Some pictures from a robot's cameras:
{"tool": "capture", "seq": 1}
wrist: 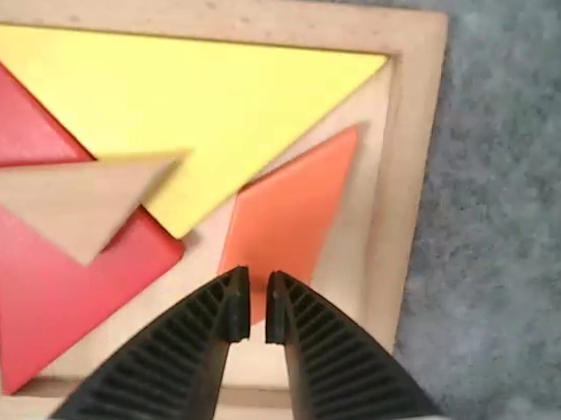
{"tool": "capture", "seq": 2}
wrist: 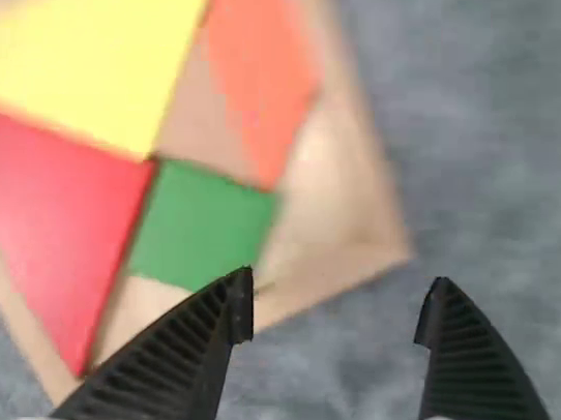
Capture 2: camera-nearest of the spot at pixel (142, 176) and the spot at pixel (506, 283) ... The spot at pixel (142, 176).
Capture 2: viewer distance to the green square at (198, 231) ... 5.6 in.
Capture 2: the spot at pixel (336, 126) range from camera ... 5.6 in.
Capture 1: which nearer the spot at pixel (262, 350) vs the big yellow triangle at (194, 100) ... The big yellow triangle at (194, 100).
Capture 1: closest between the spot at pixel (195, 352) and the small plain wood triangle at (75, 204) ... The spot at pixel (195, 352).
